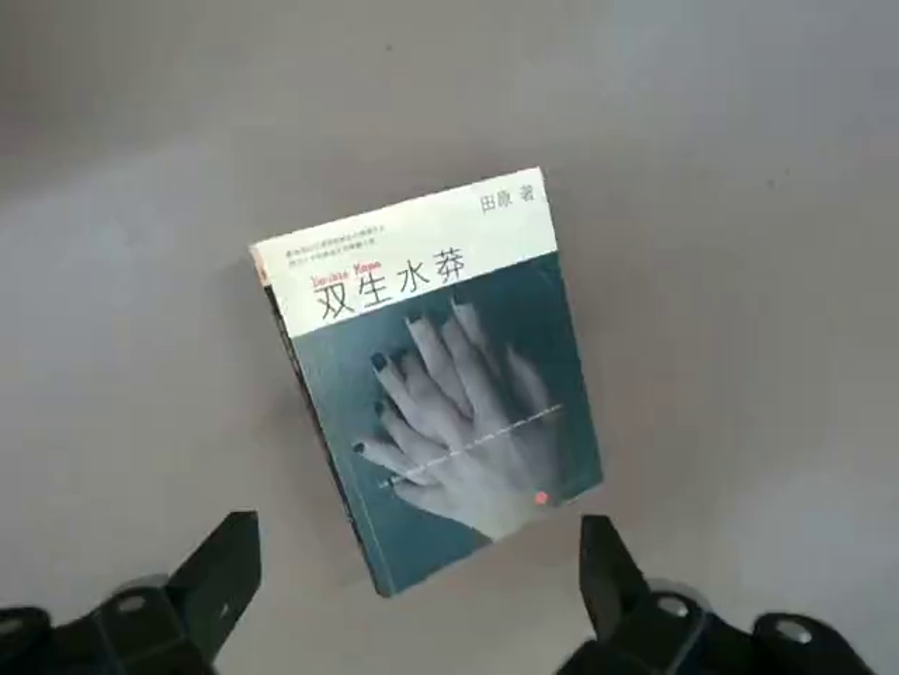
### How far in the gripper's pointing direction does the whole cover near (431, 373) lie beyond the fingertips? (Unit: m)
0.159 metres

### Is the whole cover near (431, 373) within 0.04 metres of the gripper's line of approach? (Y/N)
Y

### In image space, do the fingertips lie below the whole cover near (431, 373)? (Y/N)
Y

